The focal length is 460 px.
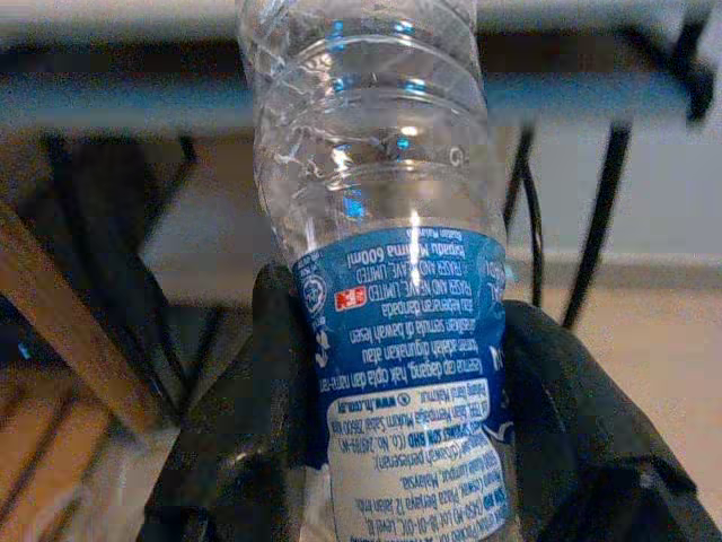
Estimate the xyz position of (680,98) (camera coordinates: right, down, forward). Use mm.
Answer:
(187, -102, 271)

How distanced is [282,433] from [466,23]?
91 mm

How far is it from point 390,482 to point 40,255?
56.3cm

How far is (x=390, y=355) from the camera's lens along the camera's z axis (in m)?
0.069

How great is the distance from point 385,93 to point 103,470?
0.851 meters

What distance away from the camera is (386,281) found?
0.071m

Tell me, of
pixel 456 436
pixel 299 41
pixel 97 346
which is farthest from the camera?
pixel 97 346

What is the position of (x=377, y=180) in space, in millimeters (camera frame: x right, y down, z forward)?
(2, -16, 80)

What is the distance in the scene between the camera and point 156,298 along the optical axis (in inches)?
26.16

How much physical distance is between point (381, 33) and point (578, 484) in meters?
0.087

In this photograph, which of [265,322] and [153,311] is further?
[153,311]

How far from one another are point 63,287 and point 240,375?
1.889ft

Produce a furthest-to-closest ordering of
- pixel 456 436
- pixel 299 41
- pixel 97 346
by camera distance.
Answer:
1. pixel 97 346
2. pixel 299 41
3. pixel 456 436

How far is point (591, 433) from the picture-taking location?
0.061 meters

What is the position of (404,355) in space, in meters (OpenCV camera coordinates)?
(0.006, 0.013, 0.069)

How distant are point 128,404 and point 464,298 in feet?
2.438

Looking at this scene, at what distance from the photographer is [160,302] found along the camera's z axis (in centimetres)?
67.3

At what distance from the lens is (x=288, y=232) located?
8.4 cm

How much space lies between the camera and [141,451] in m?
0.758

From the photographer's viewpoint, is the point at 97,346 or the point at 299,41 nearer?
the point at 299,41

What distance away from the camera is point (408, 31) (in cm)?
9.4

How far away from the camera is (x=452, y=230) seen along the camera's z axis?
7.7cm

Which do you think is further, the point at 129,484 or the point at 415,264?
the point at 129,484
